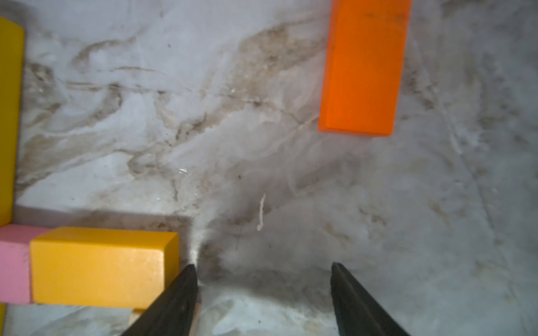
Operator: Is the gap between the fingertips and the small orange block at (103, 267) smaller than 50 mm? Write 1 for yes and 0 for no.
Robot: 0
